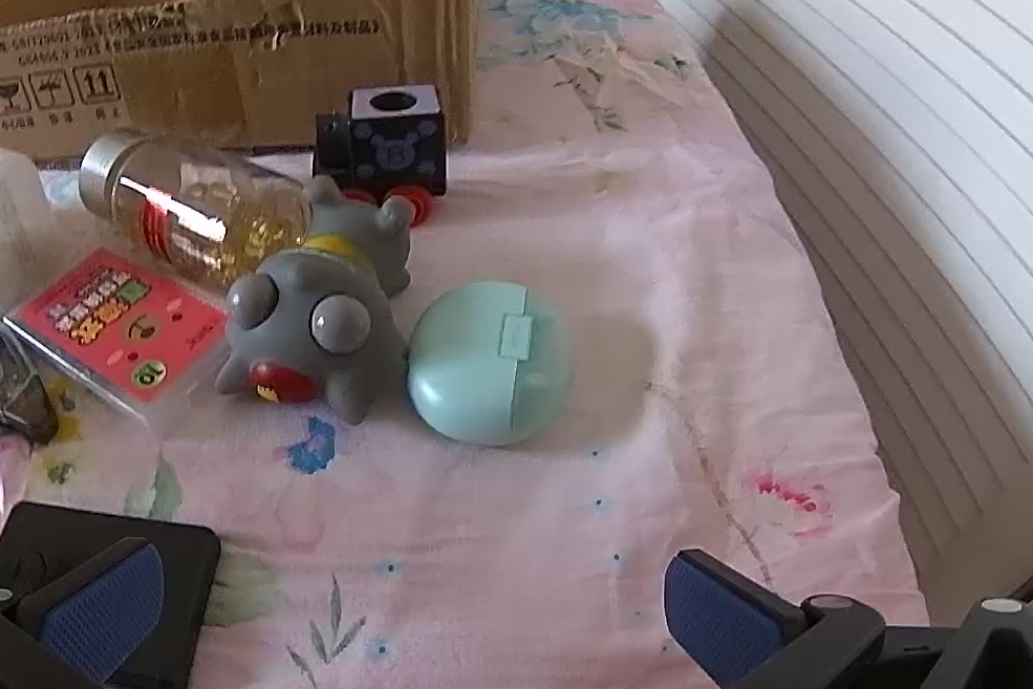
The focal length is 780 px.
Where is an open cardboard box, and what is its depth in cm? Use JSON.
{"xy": [223, 40], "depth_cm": 29.2}
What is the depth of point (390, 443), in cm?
23.4
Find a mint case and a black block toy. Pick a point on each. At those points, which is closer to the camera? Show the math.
Mint case: pixel (491, 365), depth ≈ 22.4 cm
Black block toy: pixel (386, 145), depth ≈ 27.5 cm
Compare the depths: 22.4 < 27.5
Answer: mint case
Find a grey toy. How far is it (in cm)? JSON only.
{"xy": [318, 323], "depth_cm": 22.1}
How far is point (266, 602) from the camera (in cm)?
19.8
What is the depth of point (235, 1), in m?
0.28
